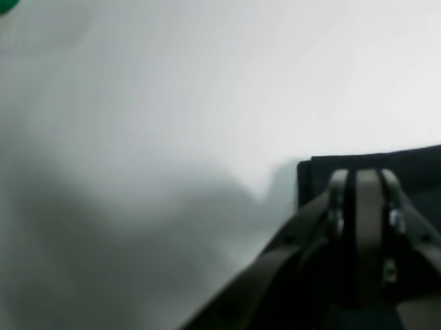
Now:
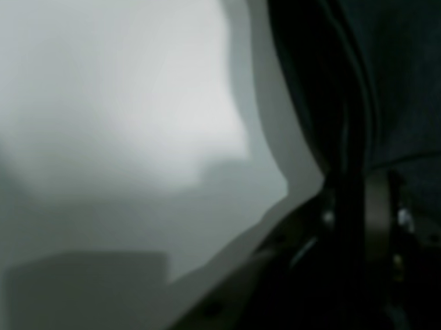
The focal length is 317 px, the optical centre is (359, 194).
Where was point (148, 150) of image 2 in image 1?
[236, 131]
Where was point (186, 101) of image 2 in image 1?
[248, 104]
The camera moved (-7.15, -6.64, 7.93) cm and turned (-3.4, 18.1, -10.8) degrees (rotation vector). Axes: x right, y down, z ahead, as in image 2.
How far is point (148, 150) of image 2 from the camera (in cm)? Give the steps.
In image 1: (236, 131)
Lens distortion: small
Without the rotation = (236, 131) rotated by (3.4, -18.1, 10.8) degrees = (117, 59)
Disparity in y = 59 − 150 = -91 px
Pixels from centre = 59 − 194 = -135 px
Depth = (focal length × move down − pixels from centre × move ahead) ÷ disparity = (317 × (-6.64) − (-135) × 7.93) ÷ (-91) = (-2104.88 − (-1070.55)) ÷ (-91) = -1034.33 ÷ (-91) = 11.4 cm
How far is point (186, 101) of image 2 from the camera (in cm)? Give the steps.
In image 1: (248, 104)
Lens distortion: small
Without the rotation = (248, 104) rotated by (3.4, -18.1, 10.8) degrees = (140, 31)
Disparity in y = 31 − 101 = -70 px
Pixels from centre = 31 − 194 = -163 px
Depth = (focal length × move down − pixels from centre × move ahead) ÷ disparity = (317 × (-6.64) − (-163) × 7.93) ÷ (-70) = (-2104.88 − (-1292.59)) ÷ (-70) = -812.29 ÷ (-70) = 11.6 cm
